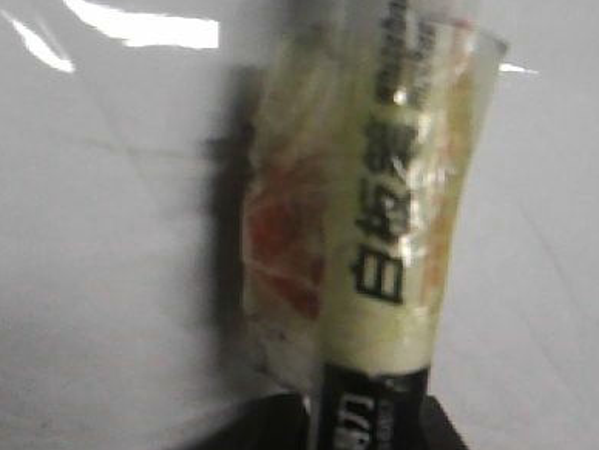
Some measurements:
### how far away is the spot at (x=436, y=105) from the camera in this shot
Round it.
8cm

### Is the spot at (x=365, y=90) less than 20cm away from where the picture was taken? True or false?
True

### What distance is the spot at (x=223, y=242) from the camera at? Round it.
10cm

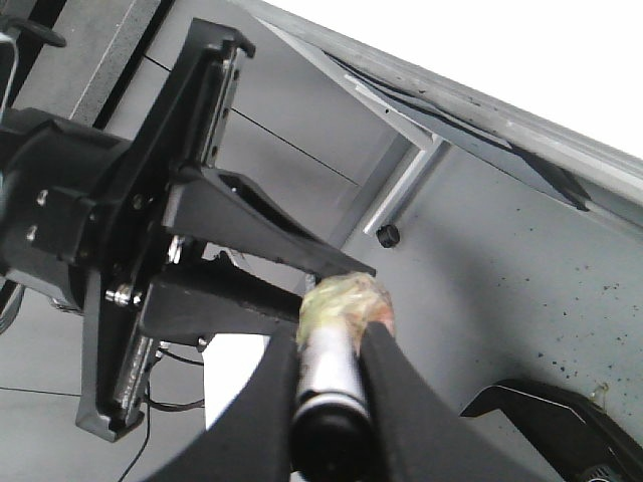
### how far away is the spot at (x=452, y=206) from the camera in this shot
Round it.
130cm

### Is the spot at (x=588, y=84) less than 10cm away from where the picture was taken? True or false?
False

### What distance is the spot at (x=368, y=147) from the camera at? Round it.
129cm

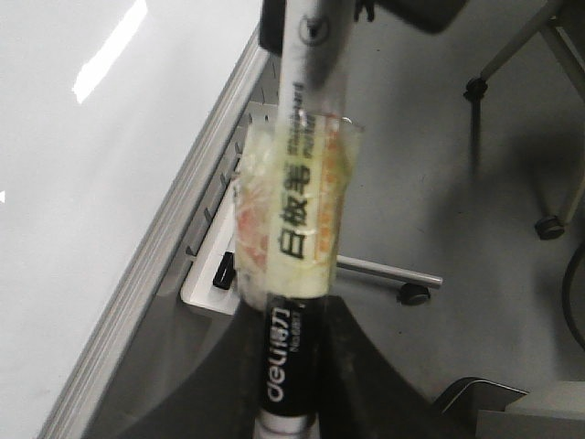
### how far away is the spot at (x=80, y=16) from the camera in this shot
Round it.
23cm

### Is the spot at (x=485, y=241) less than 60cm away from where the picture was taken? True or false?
False

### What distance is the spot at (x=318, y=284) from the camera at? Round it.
9cm

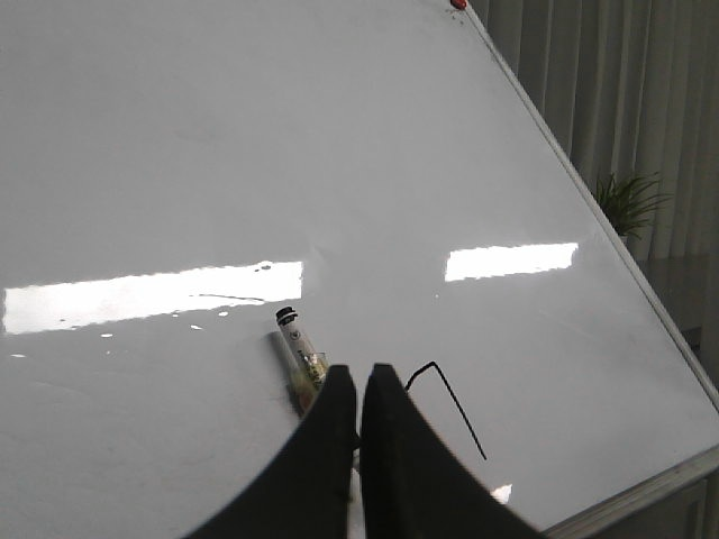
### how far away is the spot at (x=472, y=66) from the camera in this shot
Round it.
75cm

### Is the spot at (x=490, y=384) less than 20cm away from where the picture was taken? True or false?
False

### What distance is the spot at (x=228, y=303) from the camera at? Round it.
40cm

